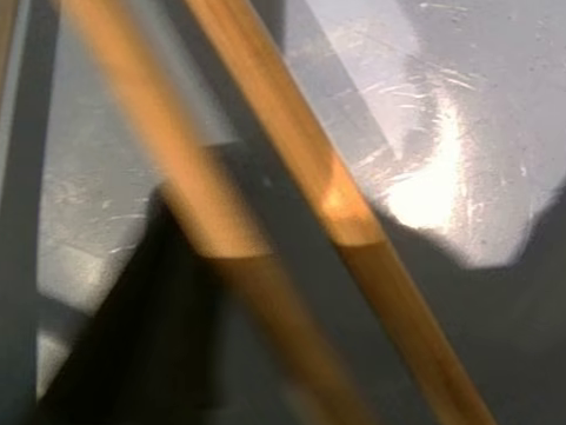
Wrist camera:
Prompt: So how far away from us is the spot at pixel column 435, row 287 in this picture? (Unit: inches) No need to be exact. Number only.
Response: 6

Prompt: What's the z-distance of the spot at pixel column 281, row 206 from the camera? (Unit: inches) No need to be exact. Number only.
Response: 5

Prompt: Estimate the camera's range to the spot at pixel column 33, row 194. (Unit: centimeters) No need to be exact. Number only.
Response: 14

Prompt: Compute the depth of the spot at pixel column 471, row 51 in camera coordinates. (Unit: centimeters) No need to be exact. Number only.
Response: 14

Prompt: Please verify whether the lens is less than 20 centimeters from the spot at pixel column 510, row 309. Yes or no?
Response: Yes.

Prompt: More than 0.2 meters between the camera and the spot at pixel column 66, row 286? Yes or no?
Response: No.

